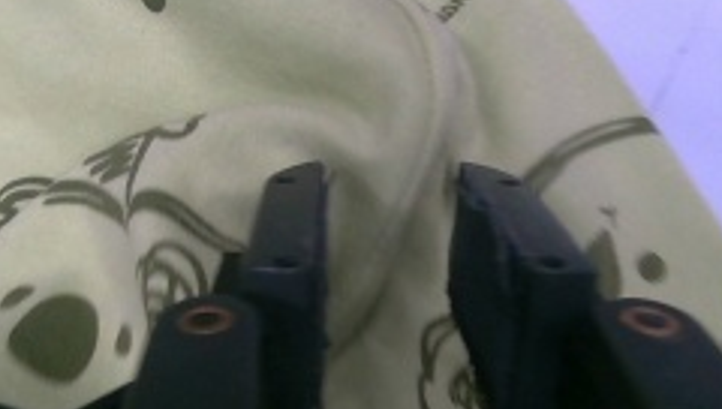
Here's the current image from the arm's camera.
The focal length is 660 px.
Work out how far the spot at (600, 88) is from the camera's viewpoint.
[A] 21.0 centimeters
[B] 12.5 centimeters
B
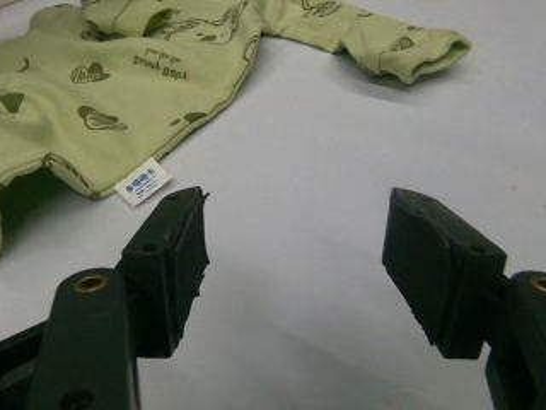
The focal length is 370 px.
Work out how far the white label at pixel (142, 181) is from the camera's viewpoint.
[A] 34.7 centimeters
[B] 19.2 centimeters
B
